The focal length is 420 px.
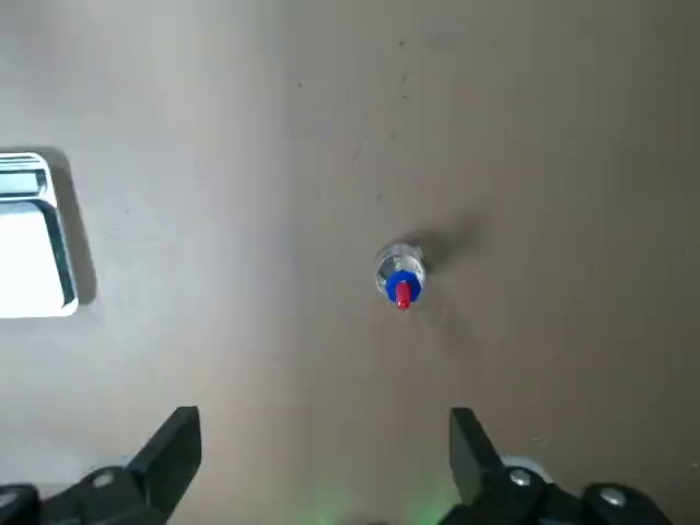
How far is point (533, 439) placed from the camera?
0.594m

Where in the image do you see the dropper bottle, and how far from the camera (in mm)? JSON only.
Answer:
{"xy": [400, 277], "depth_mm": 430}

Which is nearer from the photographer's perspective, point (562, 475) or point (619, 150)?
point (619, 150)

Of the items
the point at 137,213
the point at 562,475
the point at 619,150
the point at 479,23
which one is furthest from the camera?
the point at 562,475

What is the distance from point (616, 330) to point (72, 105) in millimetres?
729

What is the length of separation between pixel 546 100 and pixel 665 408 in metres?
0.447

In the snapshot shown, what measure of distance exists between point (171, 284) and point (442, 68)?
1.393 feet

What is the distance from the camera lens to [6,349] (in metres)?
0.582

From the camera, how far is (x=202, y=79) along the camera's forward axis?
483 mm

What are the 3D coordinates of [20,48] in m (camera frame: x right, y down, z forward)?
(-0.378, -0.246, 0.481)

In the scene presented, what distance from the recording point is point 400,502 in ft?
2.062

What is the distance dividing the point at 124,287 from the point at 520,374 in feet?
1.769

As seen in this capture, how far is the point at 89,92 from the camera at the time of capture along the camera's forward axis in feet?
1.611

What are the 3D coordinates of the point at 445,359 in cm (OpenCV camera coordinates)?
(12.6, 12.7, 56.6)

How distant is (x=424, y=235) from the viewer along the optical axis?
523 millimetres

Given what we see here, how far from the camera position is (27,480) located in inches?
25.21

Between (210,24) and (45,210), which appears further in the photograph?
(45,210)

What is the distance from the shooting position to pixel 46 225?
0.502 meters
